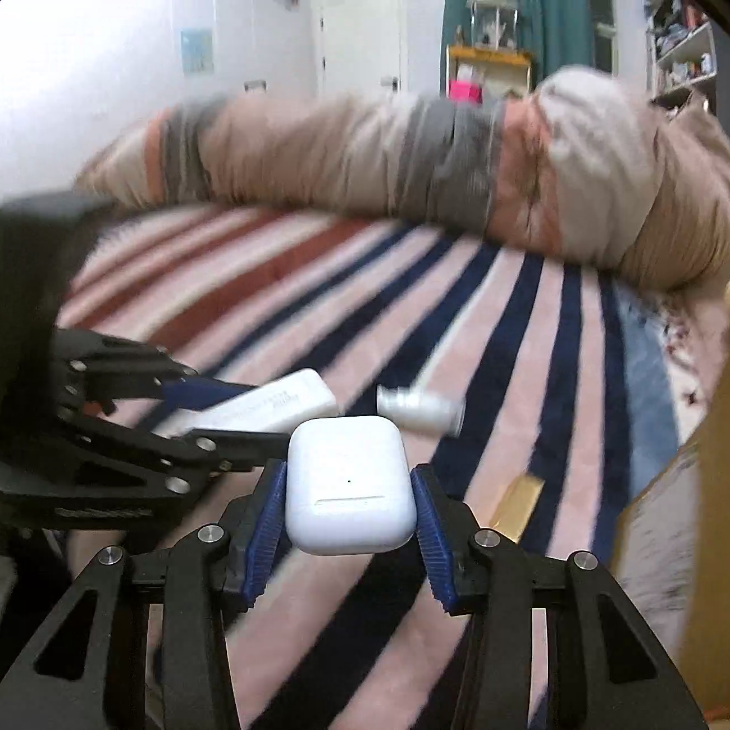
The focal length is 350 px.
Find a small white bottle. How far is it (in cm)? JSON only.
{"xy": [421, 410], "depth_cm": 22.9}
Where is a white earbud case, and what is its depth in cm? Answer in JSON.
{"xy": [349, 489], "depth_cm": 10.2}
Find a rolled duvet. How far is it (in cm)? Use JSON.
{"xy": [429, 169], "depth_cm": 43.8}
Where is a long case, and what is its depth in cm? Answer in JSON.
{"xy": [267, 410], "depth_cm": 16.9}
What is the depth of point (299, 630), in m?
0.144
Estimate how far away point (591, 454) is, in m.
0.211
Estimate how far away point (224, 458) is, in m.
0.137
